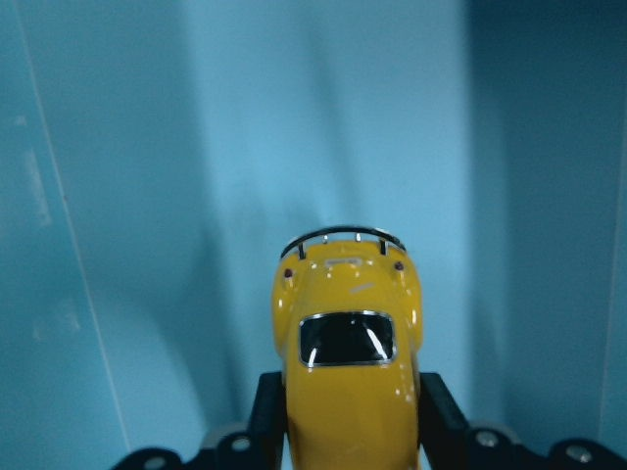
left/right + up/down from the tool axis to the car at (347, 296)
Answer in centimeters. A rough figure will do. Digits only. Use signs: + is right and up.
(0, 4)
